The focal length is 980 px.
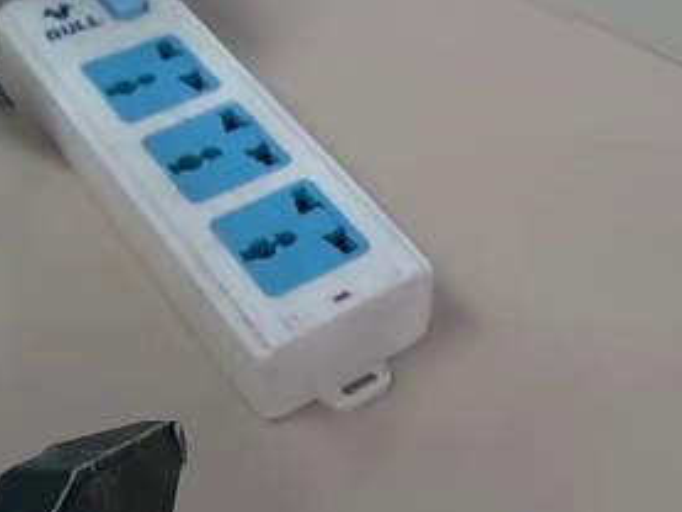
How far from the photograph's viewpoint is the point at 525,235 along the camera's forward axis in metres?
0.311

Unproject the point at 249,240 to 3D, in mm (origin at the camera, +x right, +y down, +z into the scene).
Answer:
(-24, -4, 269)

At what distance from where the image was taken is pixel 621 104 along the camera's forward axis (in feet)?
1.172

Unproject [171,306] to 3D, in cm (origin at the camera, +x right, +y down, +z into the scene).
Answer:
(-4.9, 1.5, 28.4)

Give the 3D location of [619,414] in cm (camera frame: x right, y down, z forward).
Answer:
(7.7, 4.4, 26.4)

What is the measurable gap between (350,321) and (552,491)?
0.069 m

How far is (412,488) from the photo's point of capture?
245 mm

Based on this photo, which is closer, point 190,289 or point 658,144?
point 190,289

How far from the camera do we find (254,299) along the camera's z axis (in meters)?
0.255

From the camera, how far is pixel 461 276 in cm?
29.8

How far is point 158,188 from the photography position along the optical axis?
28.3 centimetres

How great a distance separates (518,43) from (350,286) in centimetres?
16.2

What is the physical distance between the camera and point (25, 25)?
32.8 cm

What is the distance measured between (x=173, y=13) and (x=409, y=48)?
88 millimetres

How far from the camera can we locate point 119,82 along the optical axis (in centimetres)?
31.3

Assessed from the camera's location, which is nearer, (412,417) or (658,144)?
(412,417)

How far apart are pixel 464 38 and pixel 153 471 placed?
12.07 inches

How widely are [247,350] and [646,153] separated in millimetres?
171

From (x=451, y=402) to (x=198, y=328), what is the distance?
0.074 meters

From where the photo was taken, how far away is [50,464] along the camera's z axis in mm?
81
